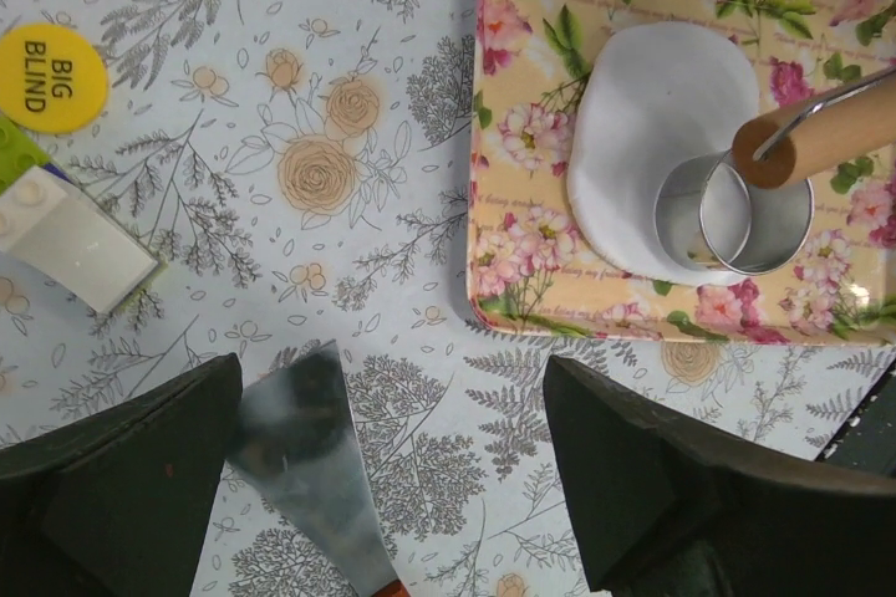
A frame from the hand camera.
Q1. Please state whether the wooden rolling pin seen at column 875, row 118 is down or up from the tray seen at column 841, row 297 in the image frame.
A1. up

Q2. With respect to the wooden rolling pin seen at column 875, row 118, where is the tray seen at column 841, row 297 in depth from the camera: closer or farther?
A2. farther

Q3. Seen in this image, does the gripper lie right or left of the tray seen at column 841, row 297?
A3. left

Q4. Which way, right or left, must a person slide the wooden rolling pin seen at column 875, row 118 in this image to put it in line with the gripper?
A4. left

